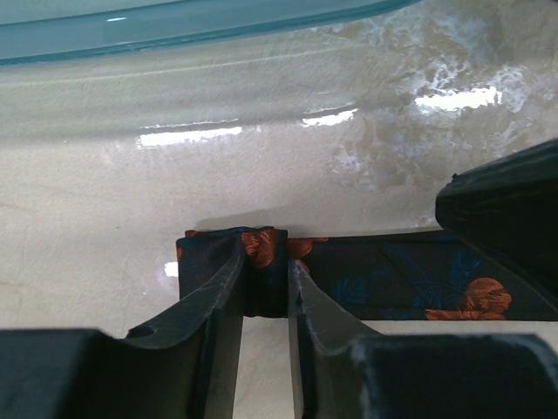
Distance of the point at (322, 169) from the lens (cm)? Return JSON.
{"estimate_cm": 16.4}
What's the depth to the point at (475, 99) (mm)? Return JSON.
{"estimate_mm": 154}
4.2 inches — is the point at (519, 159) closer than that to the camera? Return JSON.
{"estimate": true}
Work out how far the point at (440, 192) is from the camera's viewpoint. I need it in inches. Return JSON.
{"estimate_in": 3.6}
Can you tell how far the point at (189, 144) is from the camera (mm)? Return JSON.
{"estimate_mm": 168}
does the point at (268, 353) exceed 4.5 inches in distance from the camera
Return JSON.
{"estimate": true}
